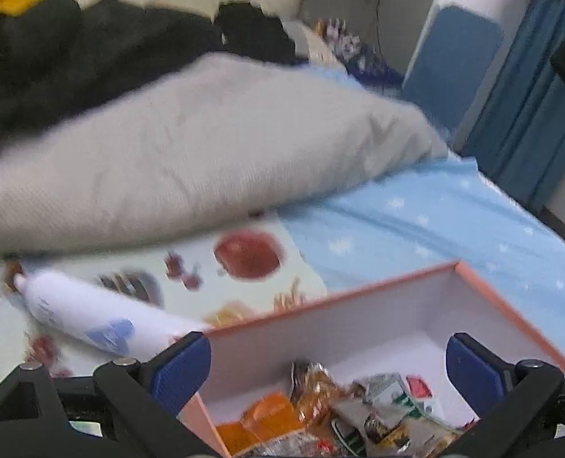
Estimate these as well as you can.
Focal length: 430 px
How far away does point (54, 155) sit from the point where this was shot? Approx. 20.1 in
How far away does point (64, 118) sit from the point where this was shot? Approx. 22.9 in
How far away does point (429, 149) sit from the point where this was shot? Approx. 34.7 in
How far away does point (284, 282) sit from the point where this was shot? Approx. 21.3 in
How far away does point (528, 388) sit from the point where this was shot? Approx. 3.1 in
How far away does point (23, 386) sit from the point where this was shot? Approx. 3.2 in
